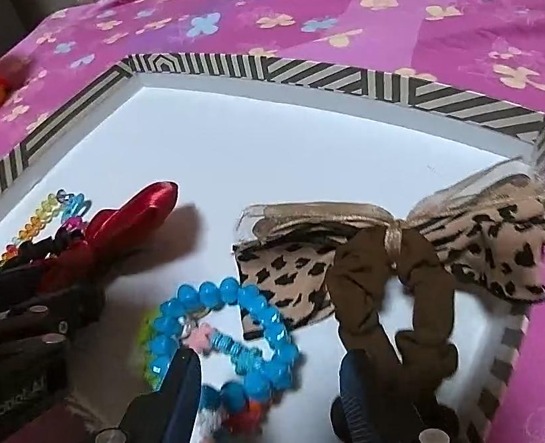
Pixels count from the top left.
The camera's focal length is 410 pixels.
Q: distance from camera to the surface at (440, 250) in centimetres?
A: The camera is 14.7 cm from the surface at (440, 250).
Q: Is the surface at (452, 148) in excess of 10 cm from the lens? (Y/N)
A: Y
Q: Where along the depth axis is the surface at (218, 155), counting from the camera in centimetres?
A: The surface at (218, 155) sits about 25.6 cm away.
